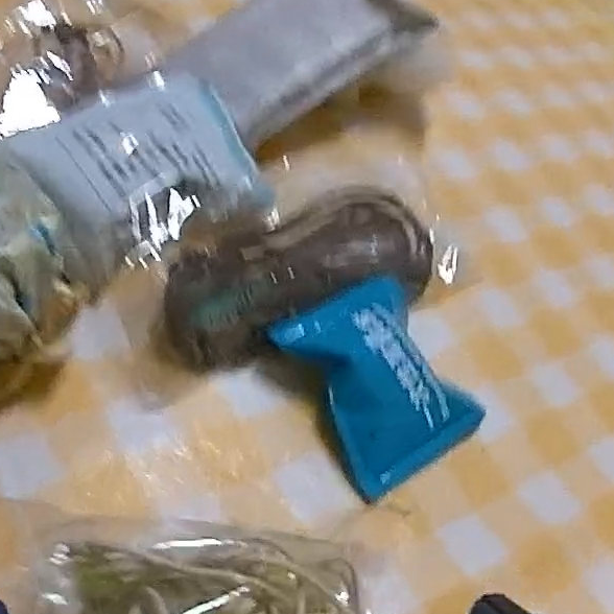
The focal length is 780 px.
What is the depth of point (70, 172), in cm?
25.0
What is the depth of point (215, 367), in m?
0.263
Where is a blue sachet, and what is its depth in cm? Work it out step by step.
Position in the image: (399, 418)
Edges: (323, 304), (429, 463)
Size in the image = sqrt((429 - 323)**2 + (463 - 304)**2) = 191 px
Physical size ~ 6.6 cm
Distance = focal length * physical size / size in the image = 780 * 6.6 / 191 = 27.0 cm
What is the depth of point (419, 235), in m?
0.311
